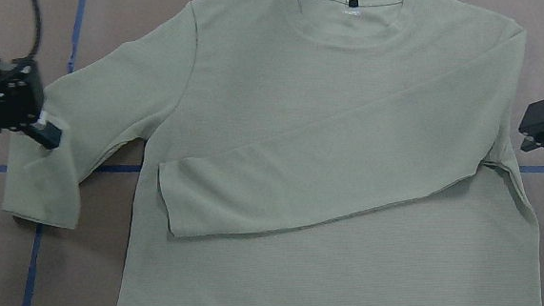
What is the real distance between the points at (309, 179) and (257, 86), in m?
0.17
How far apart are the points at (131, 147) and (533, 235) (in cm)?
54.9
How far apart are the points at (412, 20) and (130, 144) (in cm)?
44.0
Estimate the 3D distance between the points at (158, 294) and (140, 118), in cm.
24.8
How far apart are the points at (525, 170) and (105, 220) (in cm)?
55.8
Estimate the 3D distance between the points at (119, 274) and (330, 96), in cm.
37.1
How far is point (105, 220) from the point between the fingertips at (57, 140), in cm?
18.8
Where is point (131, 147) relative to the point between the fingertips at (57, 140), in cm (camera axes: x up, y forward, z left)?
2.4, 20.5, -0.5
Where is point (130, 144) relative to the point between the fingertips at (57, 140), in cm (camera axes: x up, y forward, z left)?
2.8, 20.5, -0.3
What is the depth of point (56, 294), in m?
0.83
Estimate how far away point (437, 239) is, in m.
0.86
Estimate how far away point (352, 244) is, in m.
0.85
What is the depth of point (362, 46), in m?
0.96
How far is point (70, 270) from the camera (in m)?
0.84
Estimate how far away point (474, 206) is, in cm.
88.0
